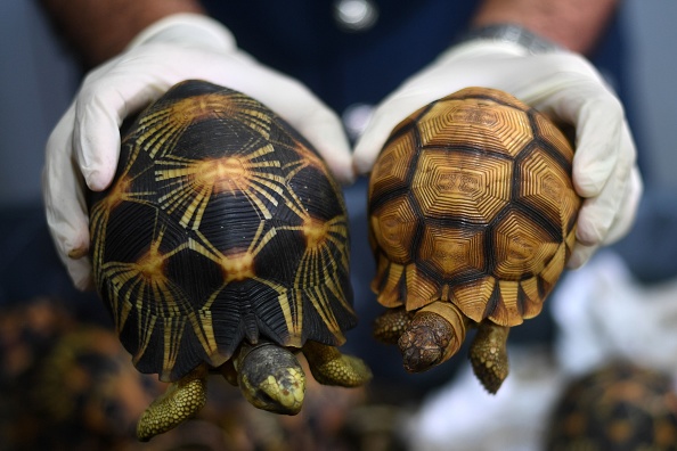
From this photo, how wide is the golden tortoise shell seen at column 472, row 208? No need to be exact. 10 centimetres
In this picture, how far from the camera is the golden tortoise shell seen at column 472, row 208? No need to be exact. 55 centimetres
